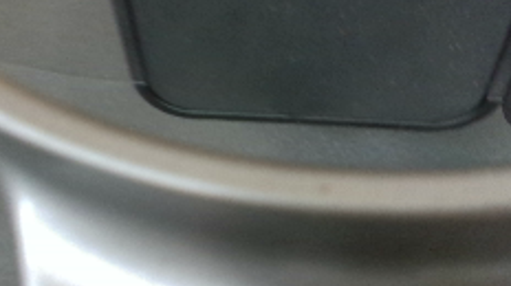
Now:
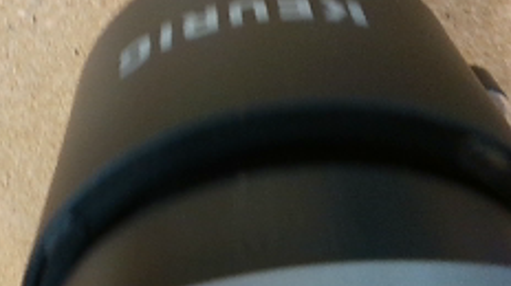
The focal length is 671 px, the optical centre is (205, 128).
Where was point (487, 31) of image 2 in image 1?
out of view
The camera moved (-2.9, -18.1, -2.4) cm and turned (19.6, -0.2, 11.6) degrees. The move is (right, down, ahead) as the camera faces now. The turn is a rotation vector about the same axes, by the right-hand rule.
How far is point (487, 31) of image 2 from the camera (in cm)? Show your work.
In image 1: out of view, so can't triangulate
Depth by eye ≈ 41.0 cm
